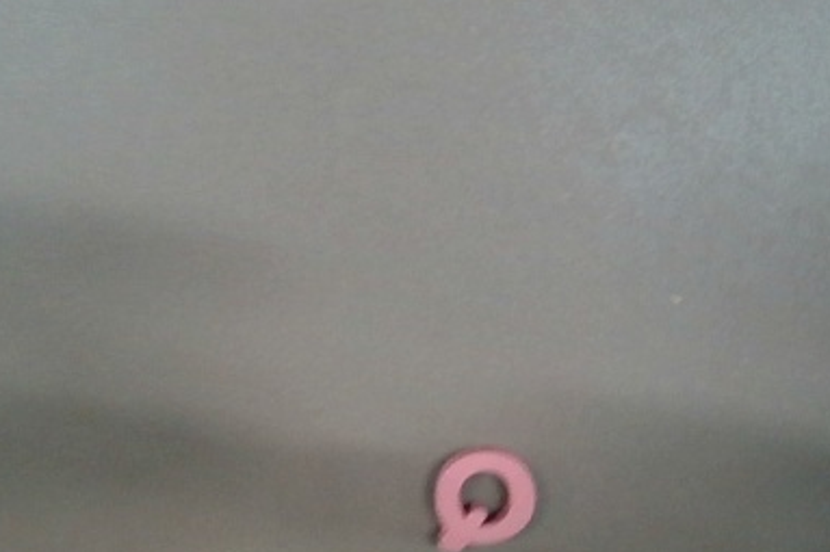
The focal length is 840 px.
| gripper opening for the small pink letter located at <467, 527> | 1.3 inches |
